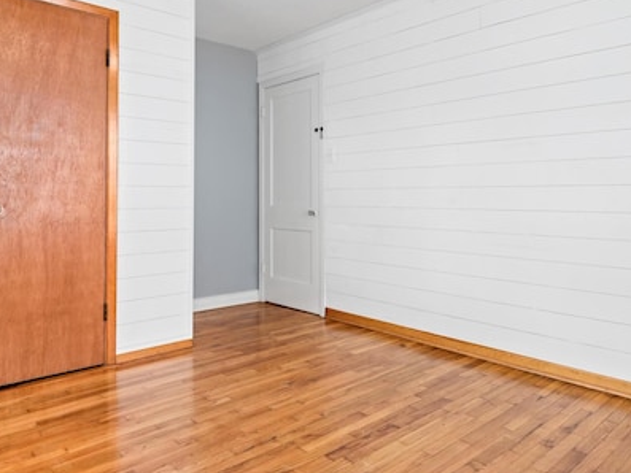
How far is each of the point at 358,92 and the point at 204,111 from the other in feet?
5.47

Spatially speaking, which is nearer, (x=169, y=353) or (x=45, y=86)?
(x=45, y=86)

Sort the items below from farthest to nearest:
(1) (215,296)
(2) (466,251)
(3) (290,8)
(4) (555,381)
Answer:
(1) (215,296) > (3) (290,8) > (2) (466,251) > (4) (555,381)

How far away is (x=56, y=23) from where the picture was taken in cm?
325

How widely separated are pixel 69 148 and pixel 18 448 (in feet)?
5.98

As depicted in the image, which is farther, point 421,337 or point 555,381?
point 421,337

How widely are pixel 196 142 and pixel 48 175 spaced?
198cm

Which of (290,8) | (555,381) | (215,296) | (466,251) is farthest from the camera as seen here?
(215,296)

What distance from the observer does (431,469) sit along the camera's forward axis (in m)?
2.12

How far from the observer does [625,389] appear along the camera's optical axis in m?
2.80

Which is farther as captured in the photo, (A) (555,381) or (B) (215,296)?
(B) (215,296)

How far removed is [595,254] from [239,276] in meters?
3.61

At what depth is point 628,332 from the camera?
2792 mm

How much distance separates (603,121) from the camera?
2.85 metres

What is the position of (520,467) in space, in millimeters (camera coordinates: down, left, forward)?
(993, -884, 2106)

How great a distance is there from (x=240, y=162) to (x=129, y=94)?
1941mm

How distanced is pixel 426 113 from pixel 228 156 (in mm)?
2327

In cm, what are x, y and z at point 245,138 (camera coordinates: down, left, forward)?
(-107, 75, 545)

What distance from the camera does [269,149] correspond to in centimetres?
539

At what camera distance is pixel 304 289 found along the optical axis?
16.7 feet

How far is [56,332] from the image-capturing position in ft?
10.9

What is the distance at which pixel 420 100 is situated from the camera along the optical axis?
3903 millimetres

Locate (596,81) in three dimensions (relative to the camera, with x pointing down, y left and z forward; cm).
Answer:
(-93, -169, 287)
